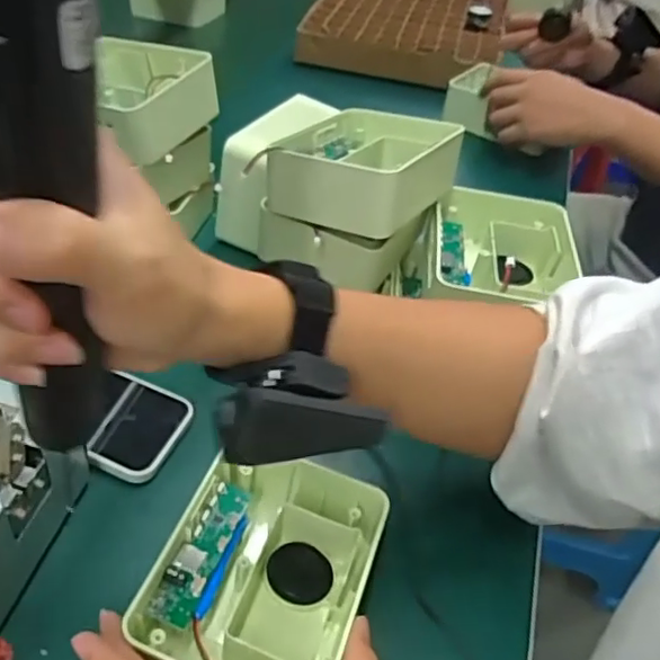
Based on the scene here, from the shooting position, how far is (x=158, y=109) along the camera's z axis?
0.508m

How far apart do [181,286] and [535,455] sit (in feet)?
0.772

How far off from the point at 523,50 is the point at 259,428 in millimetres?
779

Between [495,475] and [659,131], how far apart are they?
523 millimetres

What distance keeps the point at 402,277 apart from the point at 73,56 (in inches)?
17.21

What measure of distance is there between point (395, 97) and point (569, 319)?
2.310 ft

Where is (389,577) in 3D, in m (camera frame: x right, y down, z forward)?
(0.032, 0.151, 0.399)

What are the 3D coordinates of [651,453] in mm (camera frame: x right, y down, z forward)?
(138, 57, 312)

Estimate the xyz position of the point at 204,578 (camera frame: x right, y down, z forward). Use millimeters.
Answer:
(-70, 136, 341)

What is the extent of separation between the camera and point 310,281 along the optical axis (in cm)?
28.7

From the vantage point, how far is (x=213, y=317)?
24.6 cm

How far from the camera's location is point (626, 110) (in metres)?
0.761

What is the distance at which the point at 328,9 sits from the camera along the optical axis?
1.045 metres

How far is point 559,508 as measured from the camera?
394mm

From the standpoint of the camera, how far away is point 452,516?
428mm

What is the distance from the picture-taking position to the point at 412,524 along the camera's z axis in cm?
42.3

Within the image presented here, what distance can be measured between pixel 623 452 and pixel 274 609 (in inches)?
7.96

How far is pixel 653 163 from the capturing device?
2.496 ft
